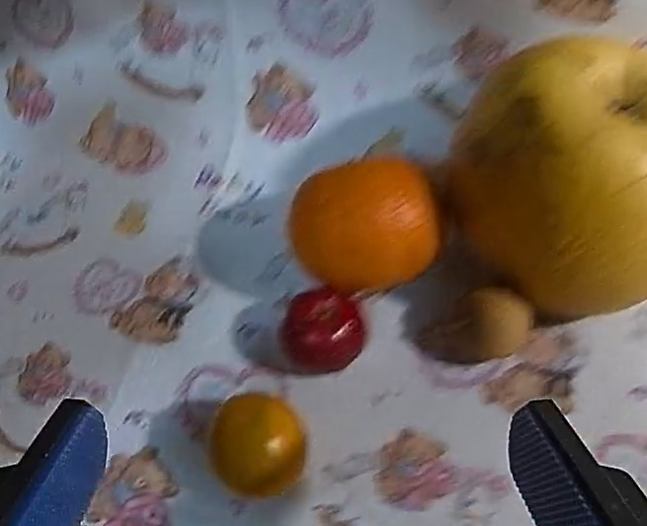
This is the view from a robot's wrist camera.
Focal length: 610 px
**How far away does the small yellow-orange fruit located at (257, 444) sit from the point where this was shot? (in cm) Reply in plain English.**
The distance between the lens and the small yellow-orange fruit located at (257, 444) is 16 cm.

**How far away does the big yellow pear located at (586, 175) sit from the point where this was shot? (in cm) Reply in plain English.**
The distance between the lens and the big yellow pear located at (586, 175) is 15 cm.

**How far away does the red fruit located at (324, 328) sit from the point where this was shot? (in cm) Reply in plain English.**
The distance between the lens and the red fruit located at (324, 328) is 18 cm.

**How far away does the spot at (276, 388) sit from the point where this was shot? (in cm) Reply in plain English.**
The distance between the lens and the spot at (276, 388) is 19 cm.

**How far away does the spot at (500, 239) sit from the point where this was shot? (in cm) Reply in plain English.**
The distance between the lens and the spot at (500, 239) is 17 cm.

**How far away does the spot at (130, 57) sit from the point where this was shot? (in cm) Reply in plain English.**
The distance between the lens and the spot at (130, 57) is 25 cm.

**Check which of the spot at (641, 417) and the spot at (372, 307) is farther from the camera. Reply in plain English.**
Measured from the camera, the farther of the spot at (641, 417) and the spot at (372, 307) is the spot at (372, 307).

